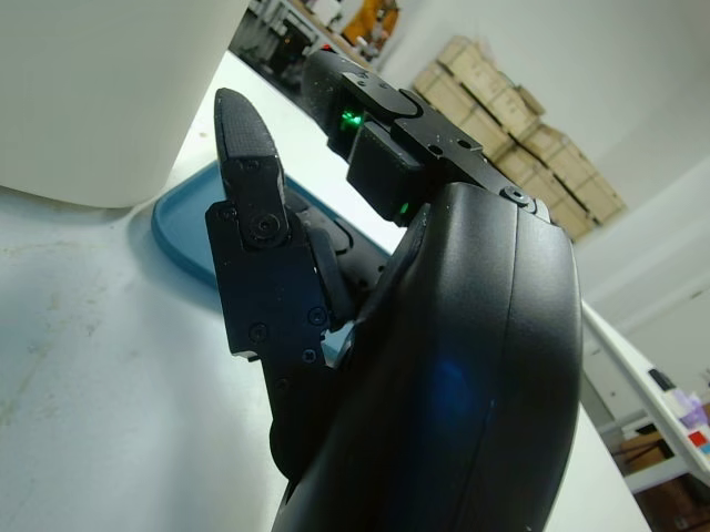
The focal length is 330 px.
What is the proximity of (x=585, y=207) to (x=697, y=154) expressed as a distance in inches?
44.93

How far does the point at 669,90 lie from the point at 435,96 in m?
2.206

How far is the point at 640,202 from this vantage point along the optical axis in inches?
130.89

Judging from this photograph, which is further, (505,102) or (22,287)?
(505,102)

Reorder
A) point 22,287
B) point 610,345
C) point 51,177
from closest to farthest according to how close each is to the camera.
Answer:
point 22,287 < point 51,177 < point 610,345

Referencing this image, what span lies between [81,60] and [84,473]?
13.8 cm

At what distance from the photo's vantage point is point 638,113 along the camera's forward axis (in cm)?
314.4

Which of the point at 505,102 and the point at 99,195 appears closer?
the point at 99,195

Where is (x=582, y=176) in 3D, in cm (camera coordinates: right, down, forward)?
(222.5, -77.8, 307.6)

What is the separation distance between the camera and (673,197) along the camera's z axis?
10.437ft

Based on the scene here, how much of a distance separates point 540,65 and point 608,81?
2.148 ft

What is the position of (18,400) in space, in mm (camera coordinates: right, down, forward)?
(-95, 41, 95)

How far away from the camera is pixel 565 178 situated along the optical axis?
310.5 cm

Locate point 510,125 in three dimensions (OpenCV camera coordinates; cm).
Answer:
(154.5, -124.3, 306.5)

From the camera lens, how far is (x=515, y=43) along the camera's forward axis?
3.048 metres

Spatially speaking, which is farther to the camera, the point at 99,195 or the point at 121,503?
the point at 99,195

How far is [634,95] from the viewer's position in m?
3.084

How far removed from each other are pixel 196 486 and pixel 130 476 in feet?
0.074

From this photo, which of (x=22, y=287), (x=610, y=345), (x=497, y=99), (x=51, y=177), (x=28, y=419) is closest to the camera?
(x=28, y=419)

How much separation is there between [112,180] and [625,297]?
460.8cm

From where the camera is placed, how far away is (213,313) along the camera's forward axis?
0.172 metres

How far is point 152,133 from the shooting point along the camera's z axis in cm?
14.8

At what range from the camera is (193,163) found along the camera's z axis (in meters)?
0.248
